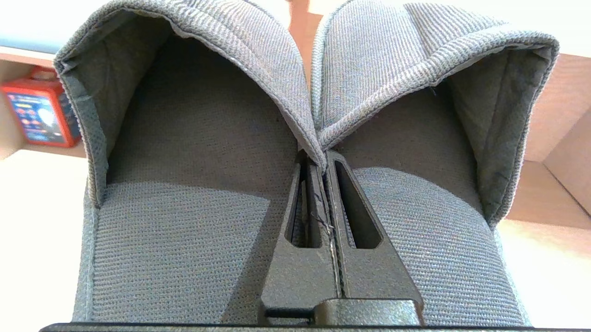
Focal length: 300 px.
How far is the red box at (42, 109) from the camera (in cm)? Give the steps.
True span ≈ 22.1 cm
Edge pixels: (27, 77), (59, 146)
Span in pixels = sqrt((59 - 27)^2 + (146 - 77)^2) = 76 px
Depth = focal length * true span / span in pixels = 300 * 22.1 / 76 = 87.2 cm
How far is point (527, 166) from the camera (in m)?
1.198
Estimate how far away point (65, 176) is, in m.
0.924
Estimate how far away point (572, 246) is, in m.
0.960
